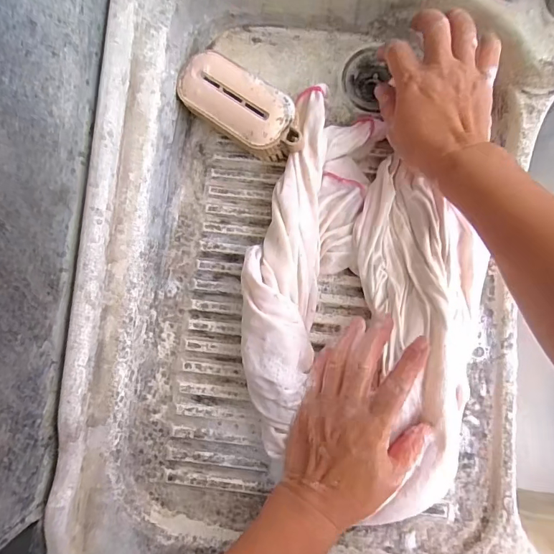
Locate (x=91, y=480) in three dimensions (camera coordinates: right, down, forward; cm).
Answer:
(-15.4, 16.9, 35.2)

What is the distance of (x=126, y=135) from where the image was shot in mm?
366

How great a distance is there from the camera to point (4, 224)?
0.266 m

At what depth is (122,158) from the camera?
364 mm

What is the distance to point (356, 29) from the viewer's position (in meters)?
0.439

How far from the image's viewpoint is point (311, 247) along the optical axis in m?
0.375

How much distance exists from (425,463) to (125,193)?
13.06 inches

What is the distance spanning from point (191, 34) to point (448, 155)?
0.280 meters

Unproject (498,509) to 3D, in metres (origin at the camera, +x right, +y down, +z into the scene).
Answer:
(0.184, 0.193, 0.352)

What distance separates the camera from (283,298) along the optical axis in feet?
1.148

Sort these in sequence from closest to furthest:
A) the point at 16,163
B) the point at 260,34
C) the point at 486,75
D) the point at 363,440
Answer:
the point at 16,163 < the point at 363,440 < the point at 486,75 < the point at 260,34

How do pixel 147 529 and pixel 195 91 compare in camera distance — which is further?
pixel 195 91

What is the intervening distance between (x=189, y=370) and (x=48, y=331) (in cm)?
11.9

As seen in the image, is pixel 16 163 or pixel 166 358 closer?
pixel 16 163

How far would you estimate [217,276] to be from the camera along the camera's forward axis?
0.402m

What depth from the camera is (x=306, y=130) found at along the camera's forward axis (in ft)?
1.285

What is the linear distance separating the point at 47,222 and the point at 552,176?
0.549 metres

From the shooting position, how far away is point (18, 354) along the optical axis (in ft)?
0.967

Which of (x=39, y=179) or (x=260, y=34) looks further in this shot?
(x=260, y=34)

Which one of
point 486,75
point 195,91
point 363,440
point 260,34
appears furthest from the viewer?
point 260,34

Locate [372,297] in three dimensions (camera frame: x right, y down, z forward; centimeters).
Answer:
(8.4, 1.8, 37.3)

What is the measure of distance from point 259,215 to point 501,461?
304mm

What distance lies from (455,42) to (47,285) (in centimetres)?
37.4
